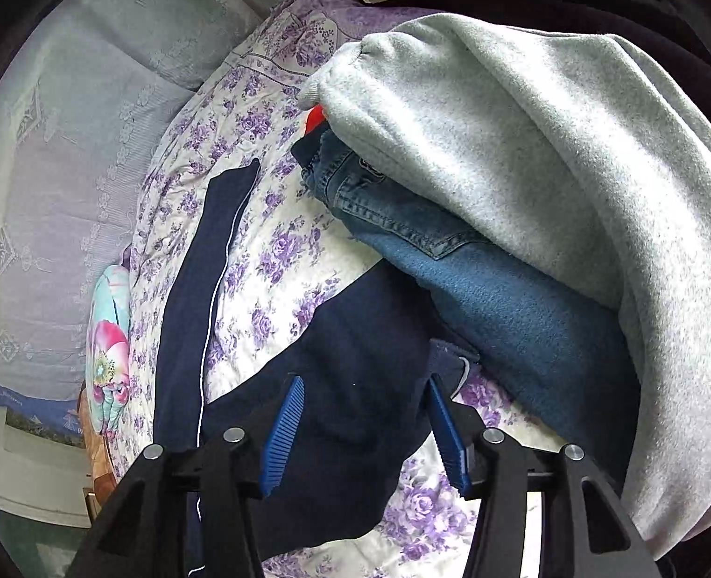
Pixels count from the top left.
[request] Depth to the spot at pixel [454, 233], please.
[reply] That's 16.8cm.
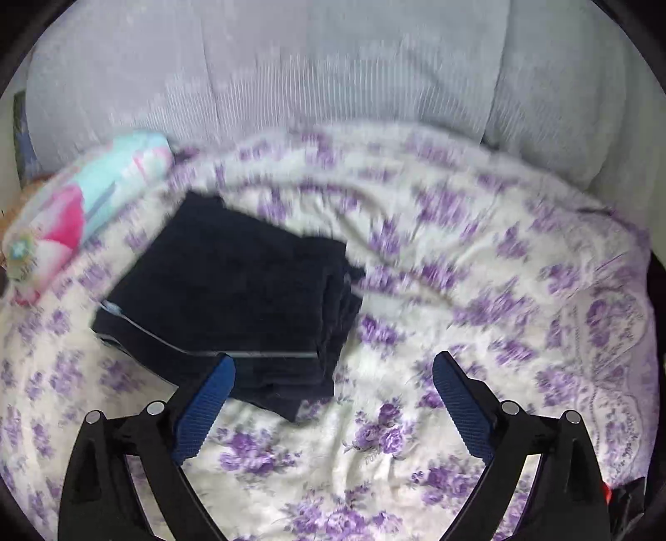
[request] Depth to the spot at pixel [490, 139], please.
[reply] That's 27.3cm.
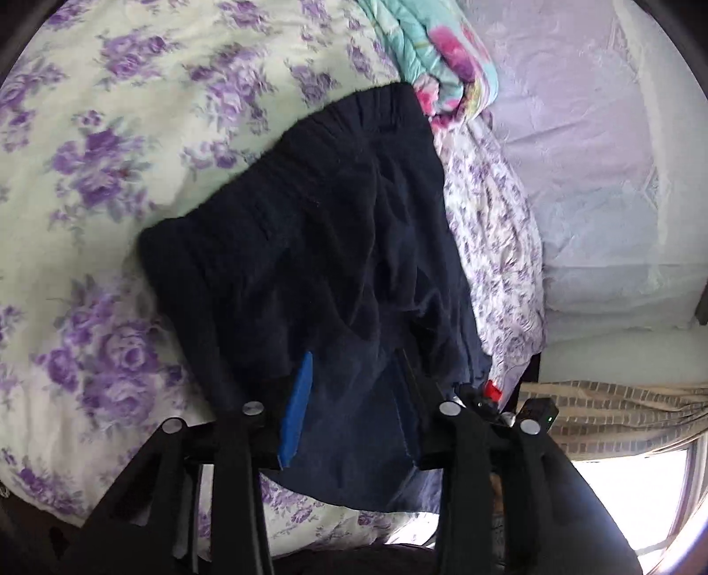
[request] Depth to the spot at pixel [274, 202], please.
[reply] That's 13.9cm.
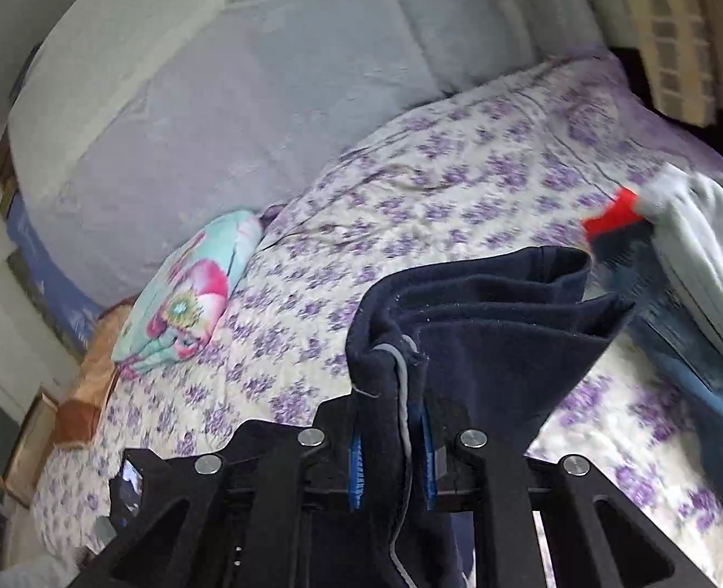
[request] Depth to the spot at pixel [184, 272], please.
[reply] That's 67.4cm.
